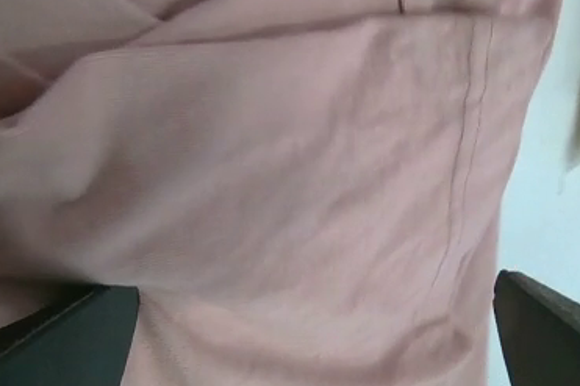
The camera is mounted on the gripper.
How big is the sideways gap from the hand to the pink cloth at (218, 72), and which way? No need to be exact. left 2 centimetres
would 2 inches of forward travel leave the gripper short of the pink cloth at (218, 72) no
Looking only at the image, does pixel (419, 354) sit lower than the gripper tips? yes
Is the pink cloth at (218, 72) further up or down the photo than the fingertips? up
